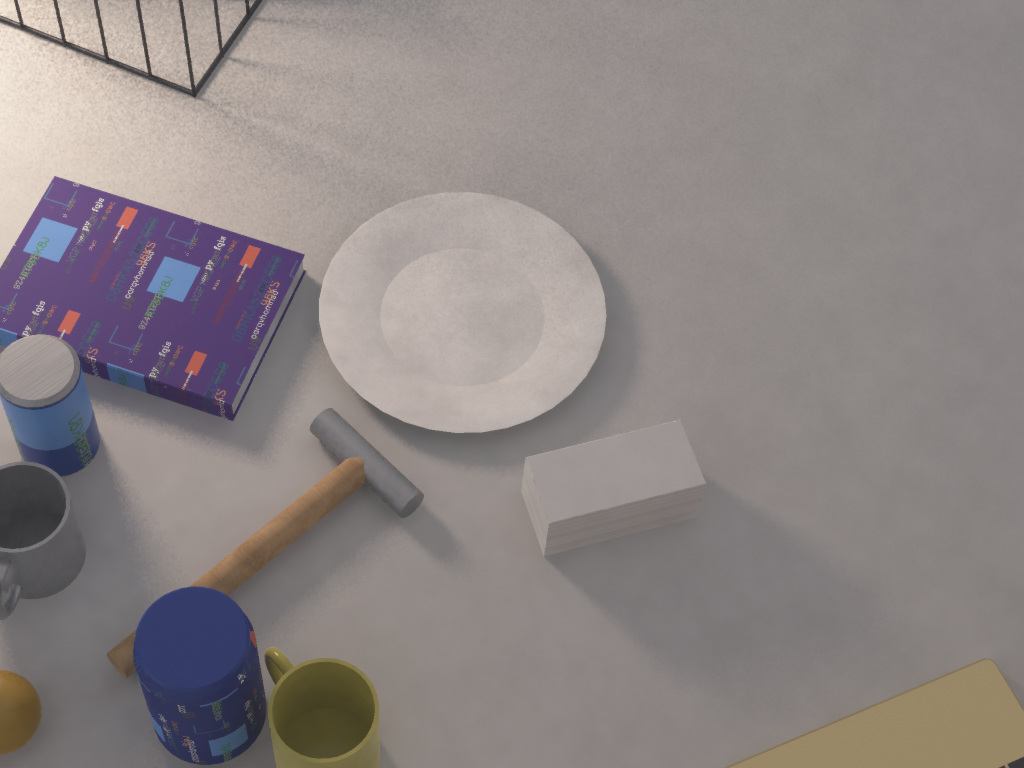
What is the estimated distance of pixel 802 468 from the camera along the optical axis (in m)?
1.58

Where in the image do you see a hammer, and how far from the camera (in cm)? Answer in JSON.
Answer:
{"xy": [304, 513], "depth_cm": 151.1}

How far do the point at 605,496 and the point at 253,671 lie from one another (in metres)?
0.32

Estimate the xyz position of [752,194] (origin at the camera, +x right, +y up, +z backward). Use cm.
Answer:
(22.1, 17.4, -172.9)

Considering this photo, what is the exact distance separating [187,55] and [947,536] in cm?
79.3

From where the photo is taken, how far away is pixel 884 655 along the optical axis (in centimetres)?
150.0

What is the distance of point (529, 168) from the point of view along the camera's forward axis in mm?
1732

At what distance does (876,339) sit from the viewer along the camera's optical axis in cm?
165.4

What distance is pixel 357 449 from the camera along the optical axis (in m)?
1.54

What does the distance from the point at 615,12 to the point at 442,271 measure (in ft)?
1.16

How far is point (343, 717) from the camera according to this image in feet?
4.74

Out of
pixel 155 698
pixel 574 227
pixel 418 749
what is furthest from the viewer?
pixel 574 227

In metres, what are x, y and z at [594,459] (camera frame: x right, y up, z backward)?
(0.066, -0.061, -1.509)

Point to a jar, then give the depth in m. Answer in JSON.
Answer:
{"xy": [200, 675], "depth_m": 1.306}

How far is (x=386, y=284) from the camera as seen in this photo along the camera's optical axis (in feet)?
5.42

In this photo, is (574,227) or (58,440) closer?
(58,440)

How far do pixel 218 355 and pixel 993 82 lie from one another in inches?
31.26

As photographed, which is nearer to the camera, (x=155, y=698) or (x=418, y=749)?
(x=155, y=698)

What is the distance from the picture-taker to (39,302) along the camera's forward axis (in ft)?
5.25
